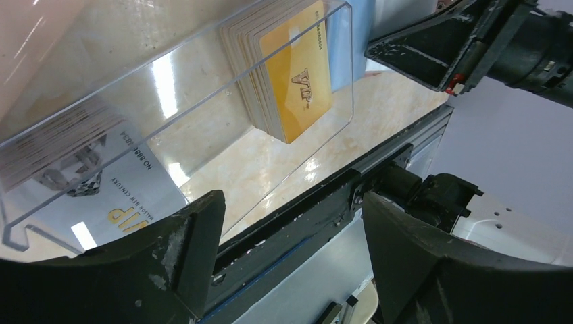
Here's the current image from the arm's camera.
How far in front of the tool tip does the yellow credit card sit along the approach axis, ignoring sideways offset (inches)? -> Approx. 3.6 inches
